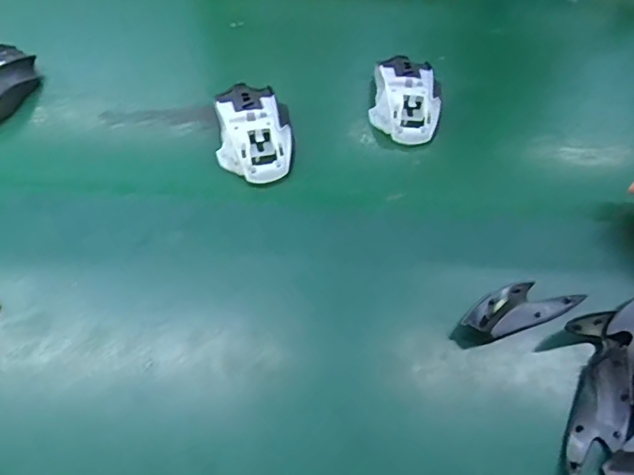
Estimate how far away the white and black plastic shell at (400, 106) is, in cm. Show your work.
Edge pixels: (403, 55), (403, 145)
Physical size: about 8.6 cm
Size in the image = 145 - 55 = 90 px
Focal length: about 500 px
Depth = focal length * physical size / size in the image = 500 * 8.6 / 90 = 47.8 cm
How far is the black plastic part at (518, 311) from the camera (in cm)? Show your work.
Edge pixels: (466, 337), (585, 294)
Physical size: about 9.4 cm
Size in the image = sqrt((585 - 466)^2 + (337 - 294)^2) = 127 px
Depth = focal length * physical size / size in the image = 500 * 9.4 / 127 = 37.0 cm
